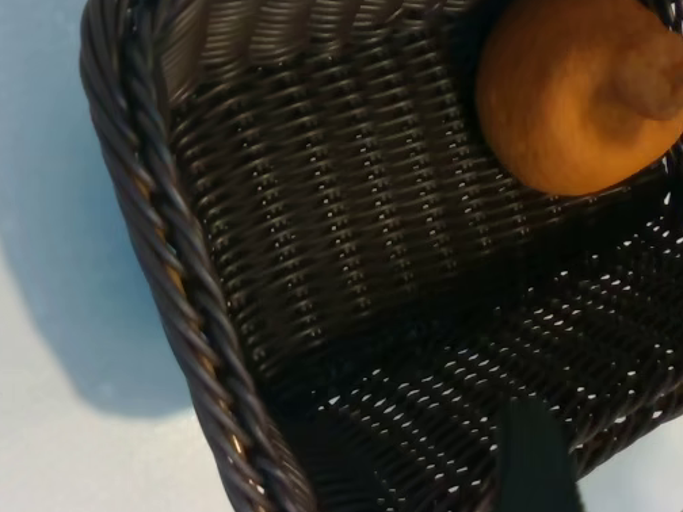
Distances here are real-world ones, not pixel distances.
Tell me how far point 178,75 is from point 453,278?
0.470 feet

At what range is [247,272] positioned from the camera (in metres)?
0.27

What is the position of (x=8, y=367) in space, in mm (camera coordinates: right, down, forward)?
(-112, 37, 248)

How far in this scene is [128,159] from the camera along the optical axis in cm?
16.4

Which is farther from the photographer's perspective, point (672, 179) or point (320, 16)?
point (672, 179)

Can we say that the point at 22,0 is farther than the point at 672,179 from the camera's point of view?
No

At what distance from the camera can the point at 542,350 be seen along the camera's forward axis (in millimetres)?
280

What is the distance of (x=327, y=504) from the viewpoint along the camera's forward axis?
0.22 meters

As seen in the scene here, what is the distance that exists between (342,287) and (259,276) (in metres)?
0.03

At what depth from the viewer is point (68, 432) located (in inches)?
10.34

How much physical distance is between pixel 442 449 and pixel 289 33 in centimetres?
15.2

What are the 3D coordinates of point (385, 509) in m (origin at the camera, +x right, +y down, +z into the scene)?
(0.014, 0.078, 0.223)

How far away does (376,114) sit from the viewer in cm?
27.2

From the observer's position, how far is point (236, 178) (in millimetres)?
257

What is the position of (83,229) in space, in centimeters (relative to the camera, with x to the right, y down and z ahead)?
(-8.9, -0.9, 24.9)

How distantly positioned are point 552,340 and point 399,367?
63mm

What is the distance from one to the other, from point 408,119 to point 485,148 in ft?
0.13

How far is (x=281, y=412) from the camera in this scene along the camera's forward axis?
0.28 meters

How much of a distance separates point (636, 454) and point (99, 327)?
307mm

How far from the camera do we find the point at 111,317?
0.855ft
